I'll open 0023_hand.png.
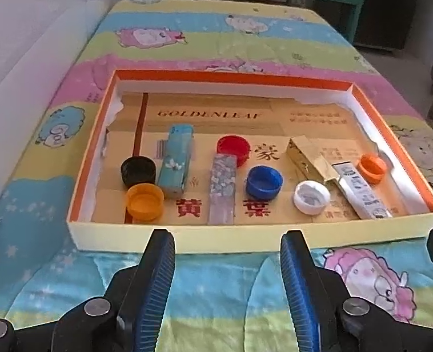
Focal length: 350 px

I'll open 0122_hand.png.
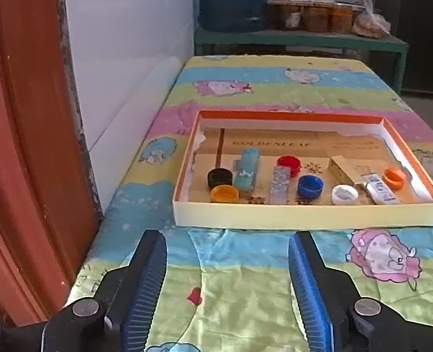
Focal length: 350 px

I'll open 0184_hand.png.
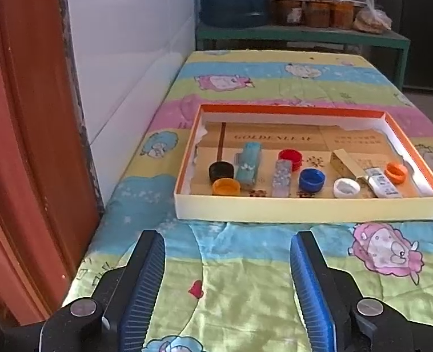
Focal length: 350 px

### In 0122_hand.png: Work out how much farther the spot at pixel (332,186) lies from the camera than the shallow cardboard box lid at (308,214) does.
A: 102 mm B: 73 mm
B

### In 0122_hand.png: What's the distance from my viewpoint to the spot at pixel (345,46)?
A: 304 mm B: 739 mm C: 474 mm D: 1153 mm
D

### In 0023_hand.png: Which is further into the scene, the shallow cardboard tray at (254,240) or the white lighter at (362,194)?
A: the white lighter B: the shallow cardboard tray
A

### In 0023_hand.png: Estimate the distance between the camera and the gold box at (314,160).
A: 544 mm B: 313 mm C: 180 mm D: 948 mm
B

